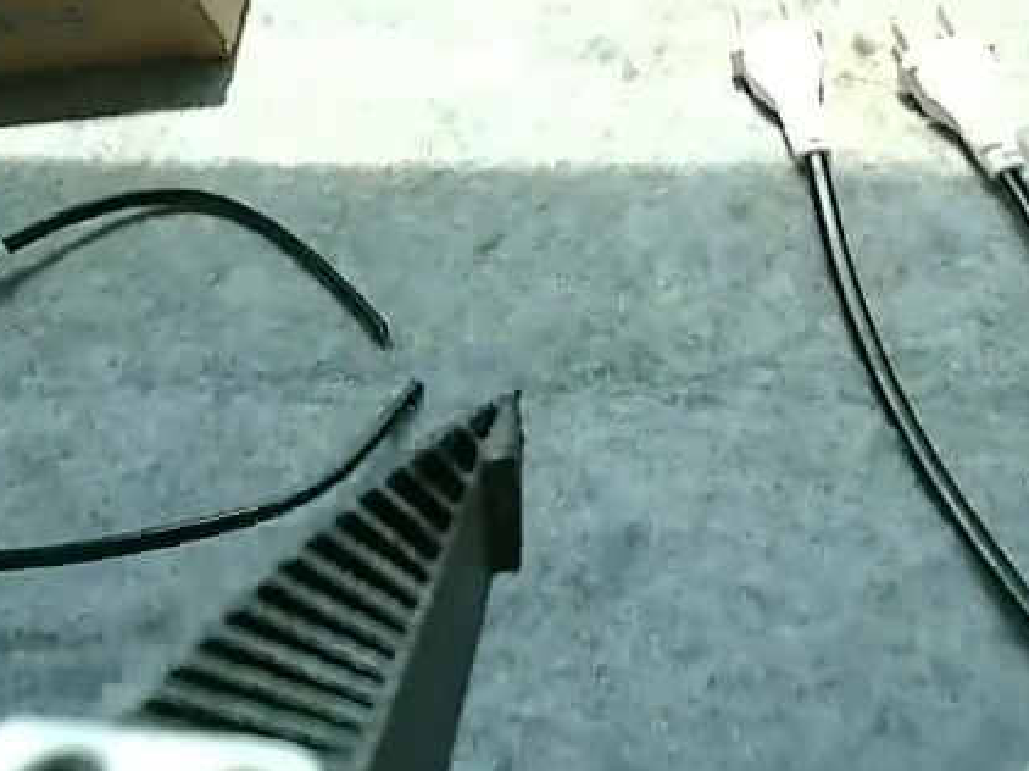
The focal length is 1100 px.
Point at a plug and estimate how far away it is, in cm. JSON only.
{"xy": [947, 71], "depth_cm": 27.3}
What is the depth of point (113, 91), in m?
0.329
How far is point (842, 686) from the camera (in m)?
0.217
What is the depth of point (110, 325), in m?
0.287
